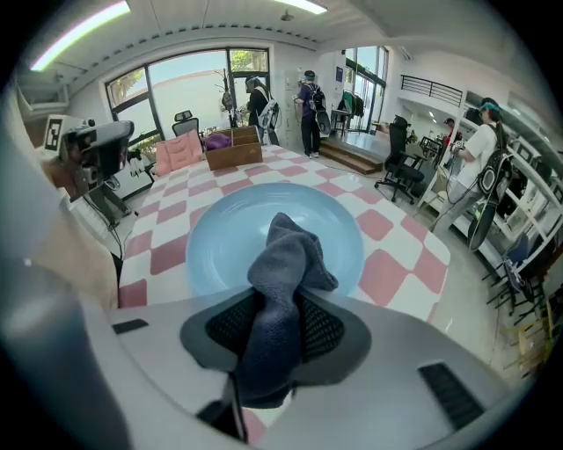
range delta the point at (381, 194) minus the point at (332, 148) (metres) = -1.09
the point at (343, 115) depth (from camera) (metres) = 3.19
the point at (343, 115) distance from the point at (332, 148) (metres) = 1.72
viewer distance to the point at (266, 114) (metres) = 1.55
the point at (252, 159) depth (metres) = 0.44
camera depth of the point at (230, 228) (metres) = 0.22
